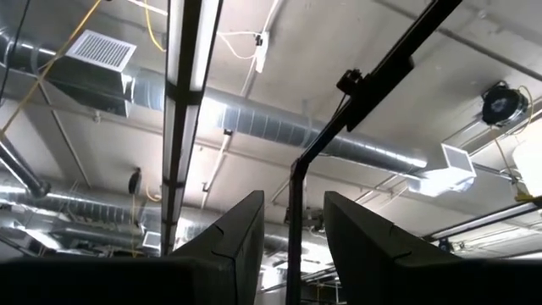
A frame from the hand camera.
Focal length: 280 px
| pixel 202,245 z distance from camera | 6.4 centimetres |
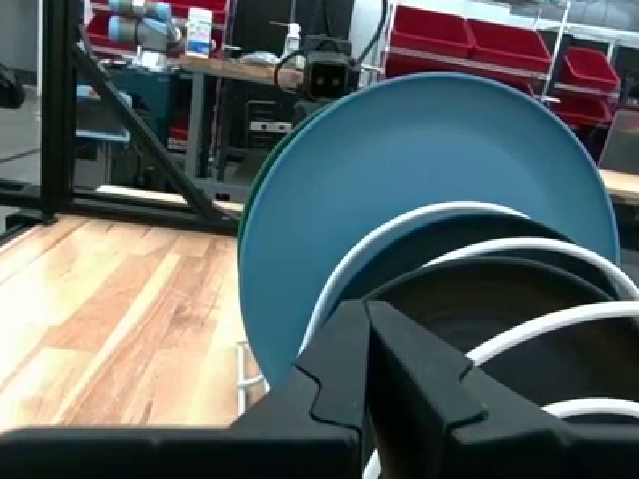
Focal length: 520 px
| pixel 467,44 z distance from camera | 337.8 centimetres |
